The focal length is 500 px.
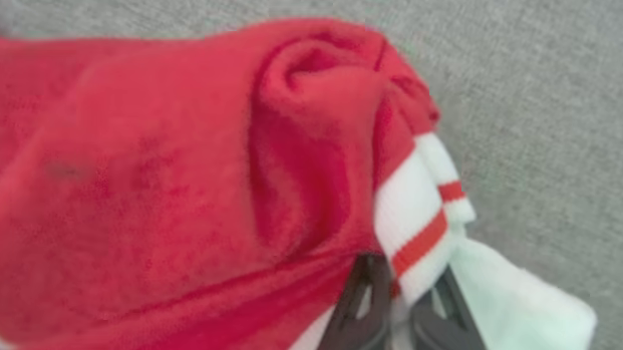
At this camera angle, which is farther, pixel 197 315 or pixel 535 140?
pixel 535 140

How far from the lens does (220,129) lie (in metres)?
0.071

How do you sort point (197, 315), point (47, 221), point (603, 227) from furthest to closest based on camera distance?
point (603, 227) > point (197, 315) > point (47, 221)

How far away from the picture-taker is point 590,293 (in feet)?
0.371

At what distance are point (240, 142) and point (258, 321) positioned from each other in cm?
4.1

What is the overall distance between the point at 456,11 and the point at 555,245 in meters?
0.065

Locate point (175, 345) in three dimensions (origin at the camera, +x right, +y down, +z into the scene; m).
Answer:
(-0.026, 0.032, 0.095)

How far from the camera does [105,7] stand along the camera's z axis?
12.2 centimetres

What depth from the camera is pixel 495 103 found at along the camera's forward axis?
122 mm

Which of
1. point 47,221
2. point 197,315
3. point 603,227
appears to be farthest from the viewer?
point 603,227

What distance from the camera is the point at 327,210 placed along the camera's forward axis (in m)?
0.084

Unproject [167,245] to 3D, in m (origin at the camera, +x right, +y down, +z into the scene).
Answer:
(-0.020, 0.010, 0.073)

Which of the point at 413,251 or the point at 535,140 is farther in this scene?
the point at 535,140

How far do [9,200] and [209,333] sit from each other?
4.4cm

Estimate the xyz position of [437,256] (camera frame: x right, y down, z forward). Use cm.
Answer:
(2.2, 1.4, 8.1)

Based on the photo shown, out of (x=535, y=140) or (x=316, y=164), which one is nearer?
(x=316, y=164)

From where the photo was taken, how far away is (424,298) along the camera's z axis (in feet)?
0.265

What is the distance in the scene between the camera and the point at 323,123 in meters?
0.076

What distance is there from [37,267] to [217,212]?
2.4cm

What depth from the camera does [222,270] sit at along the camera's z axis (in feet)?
0.255

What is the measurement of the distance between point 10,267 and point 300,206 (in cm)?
3.9

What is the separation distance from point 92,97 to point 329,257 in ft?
0.141

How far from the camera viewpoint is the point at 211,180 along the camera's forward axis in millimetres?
71
